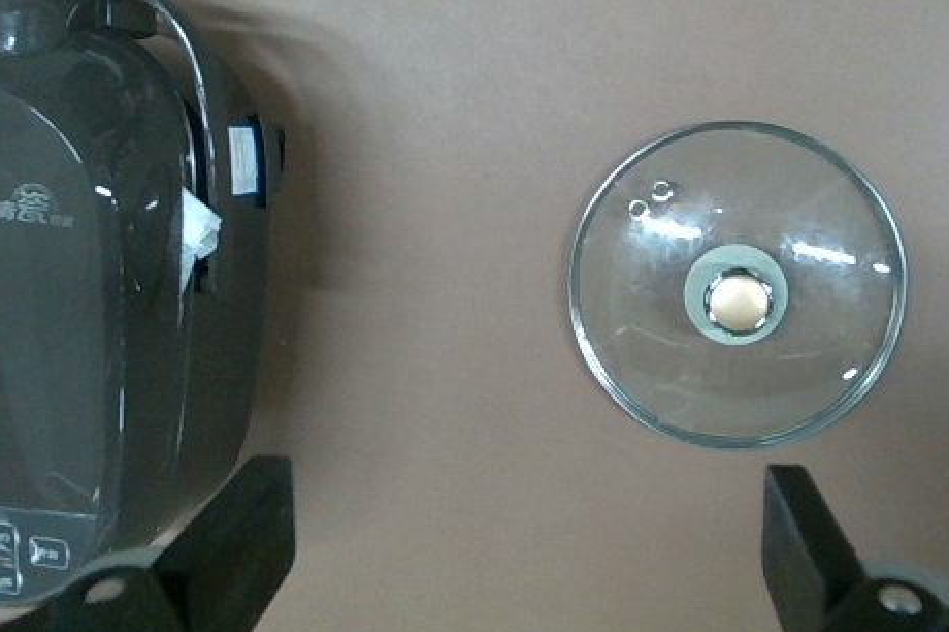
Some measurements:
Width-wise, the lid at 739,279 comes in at 242 mm.
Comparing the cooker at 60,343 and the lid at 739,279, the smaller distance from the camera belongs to the cooker.
